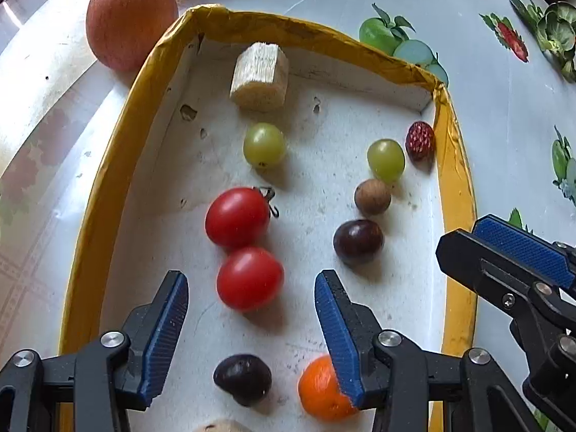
Would the pale sugarcane chunk at (261,69) go between two walls 2.4 inches apart? Reply YES or NO. Answer: YES
Along the viewing direction, how far away is the tray? (Unit: inches) Leave out the unit. Answer: 7.0
What's the distance to the green grape at (387,162) from the camera position? (Unit: inches) Leave out the unit. Answer: 6.9
how far is the red apple at (133,8) from the green grape at (387,162) in real life
(Unit: inches) Leave out the unit. Answer: 7.2
Where along the depth axis is the pale sugarcane chunk at (261,69), counting from the camera? (Unit: inches) Leave out the unit. Answer: 6.7
